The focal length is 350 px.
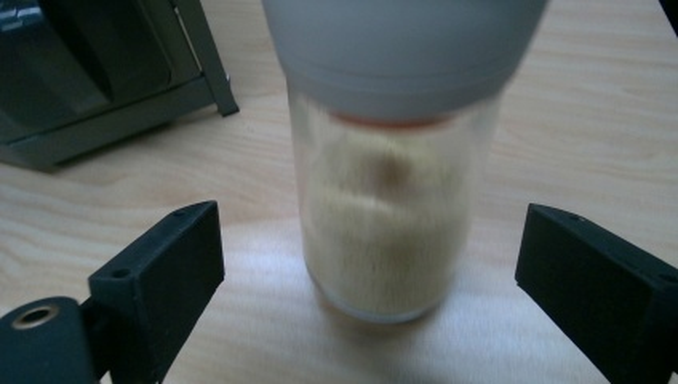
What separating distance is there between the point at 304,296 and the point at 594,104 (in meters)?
0.23

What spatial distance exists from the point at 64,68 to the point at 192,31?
0.06 meters

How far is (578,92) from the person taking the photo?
0.24 metres

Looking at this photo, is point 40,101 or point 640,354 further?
point 40,101

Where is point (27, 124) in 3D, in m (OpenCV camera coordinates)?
(-0.167, -0.036, 0.186)

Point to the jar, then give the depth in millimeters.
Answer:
[392,216], 107 millimeters

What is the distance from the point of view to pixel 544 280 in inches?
3.31

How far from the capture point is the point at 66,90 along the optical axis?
161 millimetres

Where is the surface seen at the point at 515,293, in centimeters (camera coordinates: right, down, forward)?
(7.8, 4.5, 15.3)

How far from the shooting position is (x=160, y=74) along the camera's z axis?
0.20m

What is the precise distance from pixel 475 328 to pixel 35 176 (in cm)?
26.4

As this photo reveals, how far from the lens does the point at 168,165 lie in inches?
8.48

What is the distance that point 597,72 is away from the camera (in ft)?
0.83

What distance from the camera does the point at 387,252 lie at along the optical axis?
114 mm

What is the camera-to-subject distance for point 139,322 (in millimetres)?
61

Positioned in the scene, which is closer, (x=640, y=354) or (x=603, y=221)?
(x=640, y=354)

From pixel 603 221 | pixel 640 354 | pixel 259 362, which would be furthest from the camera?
pixel 603 221

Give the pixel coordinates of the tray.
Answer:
[96, 79]

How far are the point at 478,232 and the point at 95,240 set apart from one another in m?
0.20
